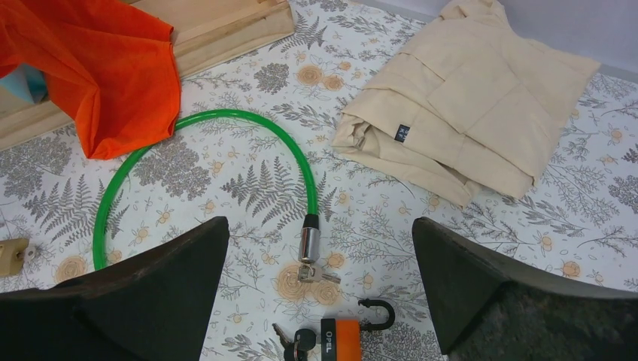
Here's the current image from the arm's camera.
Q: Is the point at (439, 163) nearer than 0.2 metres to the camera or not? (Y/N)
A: N.
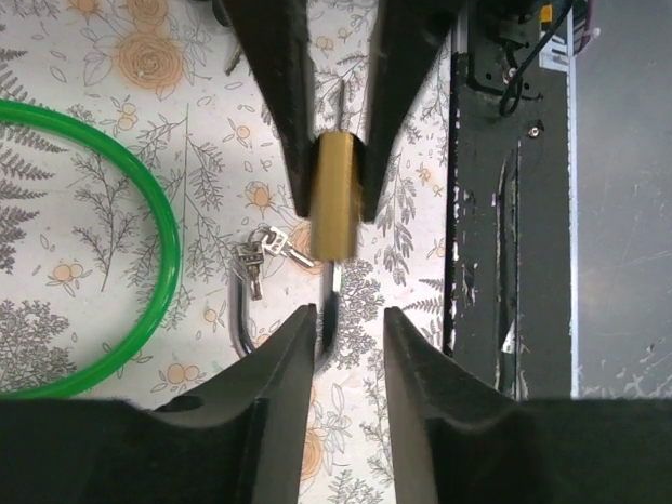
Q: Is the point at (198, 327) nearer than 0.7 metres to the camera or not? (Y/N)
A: Y.
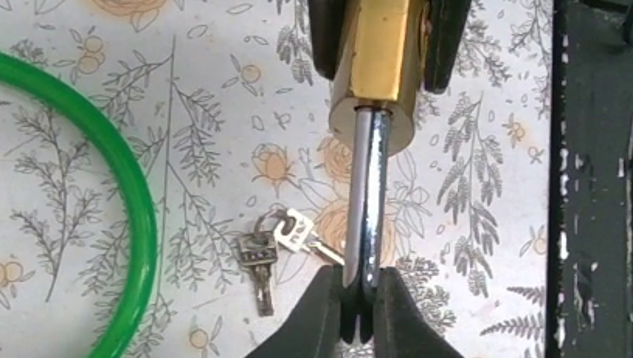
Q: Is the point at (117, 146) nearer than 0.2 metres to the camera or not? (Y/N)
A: N.
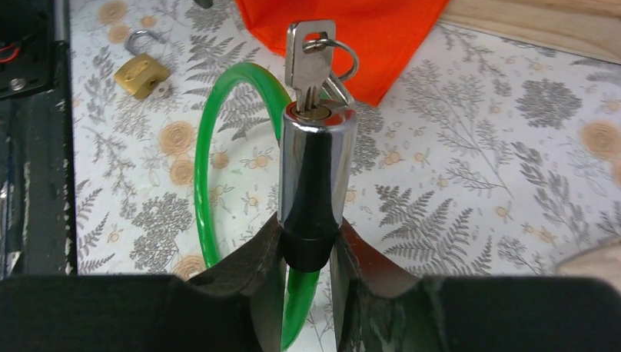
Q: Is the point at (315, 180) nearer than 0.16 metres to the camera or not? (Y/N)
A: Y.
